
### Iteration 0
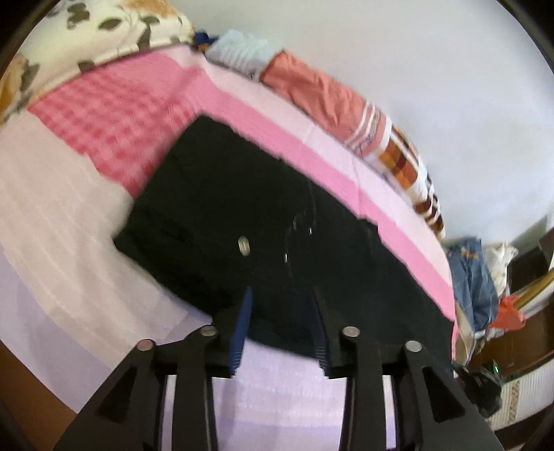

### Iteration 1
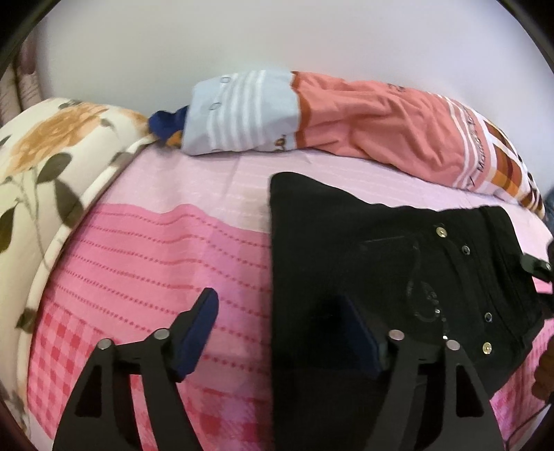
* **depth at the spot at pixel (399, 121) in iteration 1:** 21.1 centimetres
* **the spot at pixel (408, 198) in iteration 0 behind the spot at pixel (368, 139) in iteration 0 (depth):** 13.6 centimetres
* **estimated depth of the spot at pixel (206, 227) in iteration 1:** 16.7 centimetres
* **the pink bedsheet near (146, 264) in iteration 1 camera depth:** 14.0 centimetres
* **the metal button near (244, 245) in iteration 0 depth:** 17.6 centimetres
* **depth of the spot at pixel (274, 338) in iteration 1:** 10.4 centimetres
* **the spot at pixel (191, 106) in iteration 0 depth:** 24.3 centimetres
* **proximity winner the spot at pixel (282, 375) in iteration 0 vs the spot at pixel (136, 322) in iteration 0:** the spot at pixel (136, 322) in iteration 0
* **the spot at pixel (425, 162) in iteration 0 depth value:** 63.5 centimetres
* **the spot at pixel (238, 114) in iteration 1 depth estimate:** 20.4 centimetres
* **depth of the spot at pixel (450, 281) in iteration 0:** 63.2 centimetres
